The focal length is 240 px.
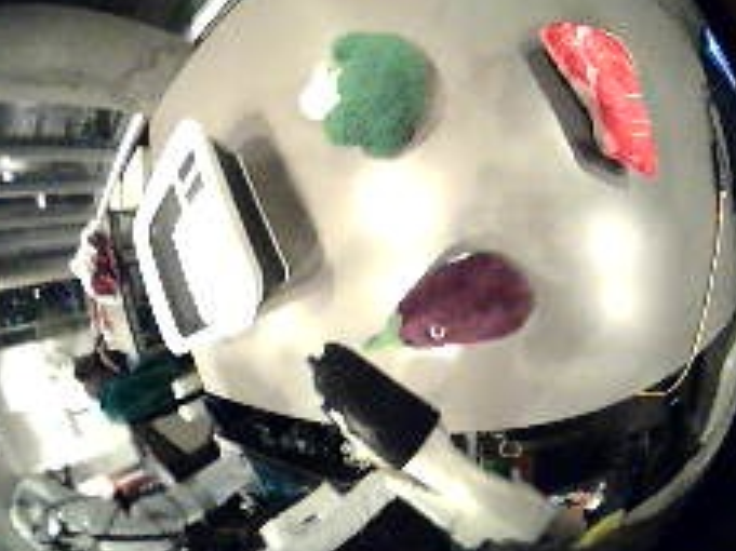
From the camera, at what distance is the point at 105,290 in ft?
3.158

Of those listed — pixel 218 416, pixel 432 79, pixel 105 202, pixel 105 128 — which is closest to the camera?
pixel 432 79

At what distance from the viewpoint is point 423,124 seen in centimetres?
26.1

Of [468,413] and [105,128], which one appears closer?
[468,413]

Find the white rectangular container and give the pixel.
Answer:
(199, 241)

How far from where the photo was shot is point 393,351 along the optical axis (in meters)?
0.339

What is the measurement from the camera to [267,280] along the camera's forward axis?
29.7cm

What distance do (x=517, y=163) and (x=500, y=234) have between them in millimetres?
80

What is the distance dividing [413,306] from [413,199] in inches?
5.02

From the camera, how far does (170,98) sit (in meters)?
0.441

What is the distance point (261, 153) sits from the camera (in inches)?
14.14

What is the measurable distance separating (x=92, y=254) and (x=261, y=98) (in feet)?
5.292

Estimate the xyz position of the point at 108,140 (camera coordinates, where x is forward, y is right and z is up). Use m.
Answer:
(1.628, -3.176, 1.625)

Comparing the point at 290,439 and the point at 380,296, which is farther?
the point at 290,439

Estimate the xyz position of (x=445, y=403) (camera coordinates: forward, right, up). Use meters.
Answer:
(0.321, 0.112, -0.176)

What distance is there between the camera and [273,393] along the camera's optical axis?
18.40 inches

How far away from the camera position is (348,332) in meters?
0.361

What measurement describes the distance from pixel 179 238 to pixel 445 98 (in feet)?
1.973
